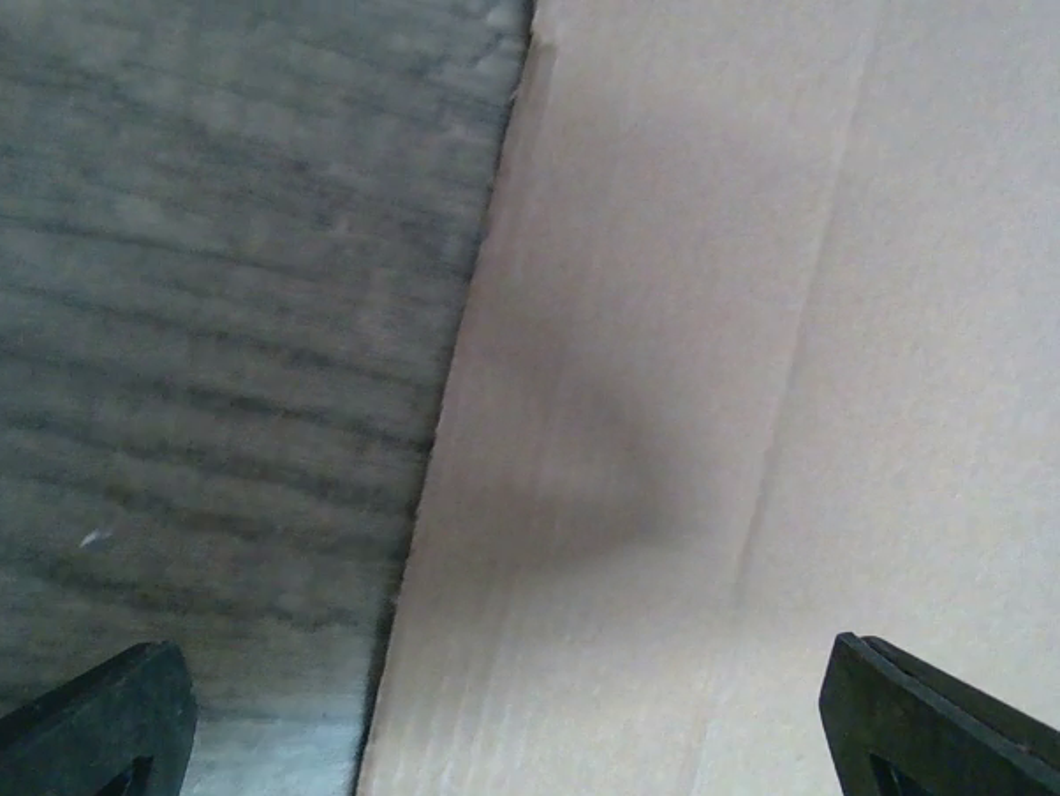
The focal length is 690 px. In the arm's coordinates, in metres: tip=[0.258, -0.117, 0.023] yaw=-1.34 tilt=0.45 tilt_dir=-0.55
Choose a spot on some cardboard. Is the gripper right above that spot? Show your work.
Cardboard: at (749, 427)
Going straight down, the gripper lands at: (473, 633)
Gap right in the image ≈ 0.051 m
Gap up in the image ≈ 0.031 m
Image right, in the arm's axes = (cos(yaw), sin(yaw)) = (cos(-1.34), sin(-1.34)) = (0.229, -0.973)
Image up, in the arm's axes = (-sin(yaw), cos(yaw)) = (0.973, 0.229)
Move = gap right × image right + gap up × image up = 0.051 × (0.229, -0.973) + 0.031 × (0.973, 0.229) = (0.042, -0.043) m
Goal = tip + move = (0.258, -0.117) + (0.042, -0.043) = (0.300, -0.160) m
Distance to move = √(0.042² + (-0.043)²) = 0.060 m
Lined up (within 0.02 m)? 0.060 ≥ 0.02, so no
